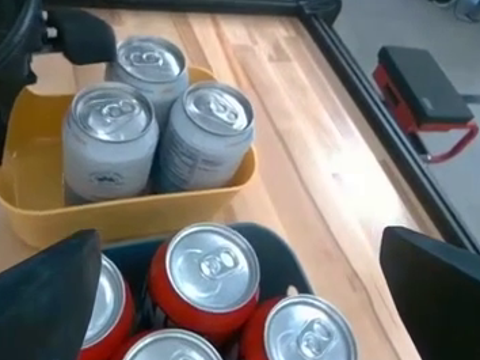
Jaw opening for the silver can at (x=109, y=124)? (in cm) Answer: About 6.1 cm across.
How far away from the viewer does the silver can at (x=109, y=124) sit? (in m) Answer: The depth is 0.288 m.
